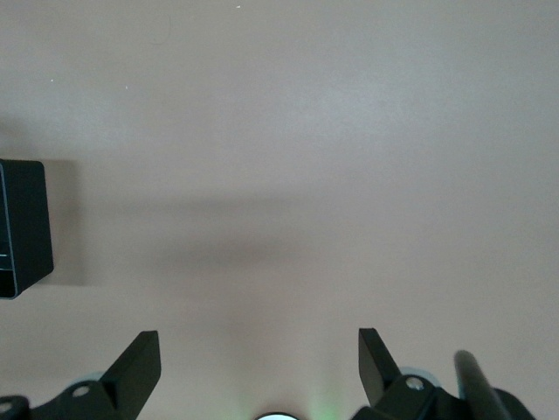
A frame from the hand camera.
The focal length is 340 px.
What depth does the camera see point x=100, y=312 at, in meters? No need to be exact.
about 0.69 m

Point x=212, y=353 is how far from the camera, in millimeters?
about 689 mm

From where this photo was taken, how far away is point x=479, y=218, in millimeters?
about 604 mm

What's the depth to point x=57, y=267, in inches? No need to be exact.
about 27 in

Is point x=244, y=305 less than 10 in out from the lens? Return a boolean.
false

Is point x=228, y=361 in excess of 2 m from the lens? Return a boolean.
false

